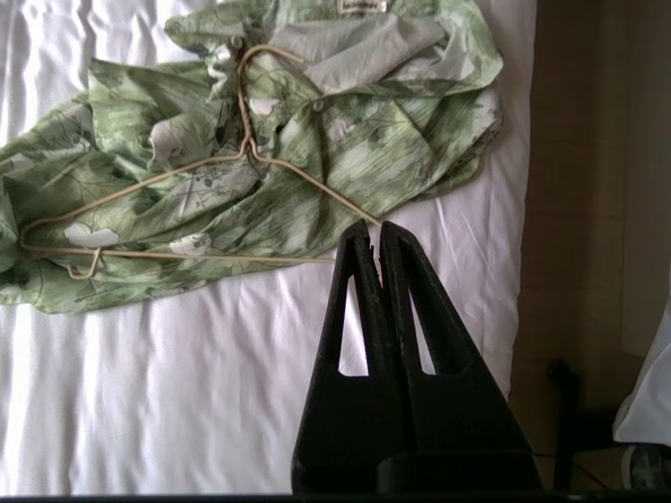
The estimated depth of the surface at (531,315) from the camera is 123.7 cm.
In camera coordinates, the surface at (201,130) has a depth of 42.2 cm.
The vector from the surface at (61,297) to the surface at (582,267) has a length of 127.2 cm.
Between the surface at (61,297) and the surface at (558,265), the more distant from the lens is the surface at (558,265).
Measured from the camera, the surface at (582,267) is 126.3 cm away.
From the surface at (194,127) to the surface at (558,265) it is 113.8 cm.
Of the surface at (275,429) and the surface at (194,127), the camera is farther from the surface at (275,429).
A string stretched from the surface at (531,315) to the surface at (201,130) would measure 109.4 cm.
